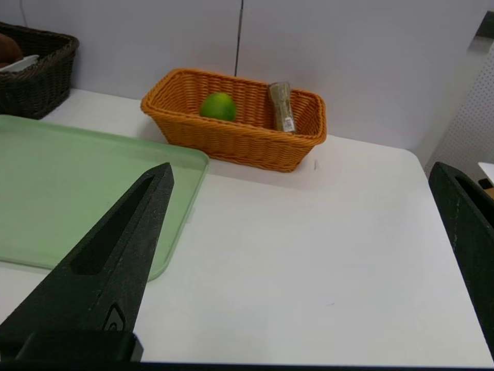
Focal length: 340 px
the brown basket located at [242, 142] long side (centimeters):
29
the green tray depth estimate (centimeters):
48
